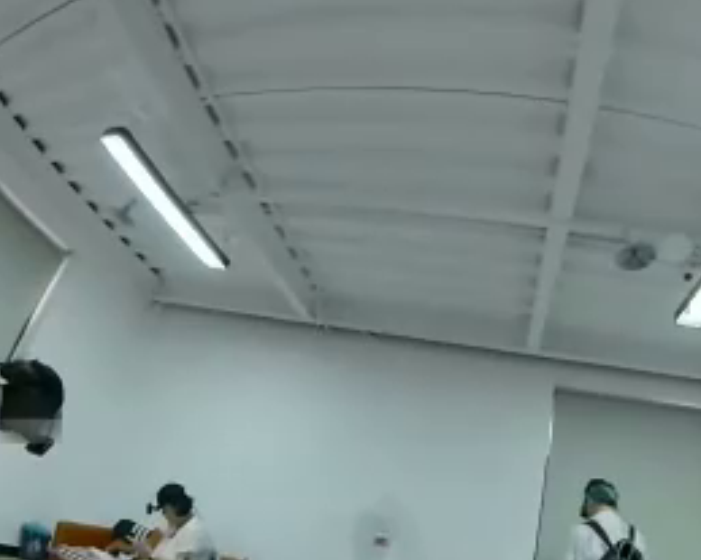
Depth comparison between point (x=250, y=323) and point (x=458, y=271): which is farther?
point (x=250, y=323)
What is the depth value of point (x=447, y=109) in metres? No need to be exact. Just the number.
1.9
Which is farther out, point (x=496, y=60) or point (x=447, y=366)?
point (x=447, y=366)
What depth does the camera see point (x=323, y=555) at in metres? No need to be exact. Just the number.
2.8
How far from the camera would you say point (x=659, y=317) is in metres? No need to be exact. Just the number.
2.4
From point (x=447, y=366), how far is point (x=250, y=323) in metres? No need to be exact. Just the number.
2.0
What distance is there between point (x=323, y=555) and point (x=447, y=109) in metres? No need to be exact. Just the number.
3.1
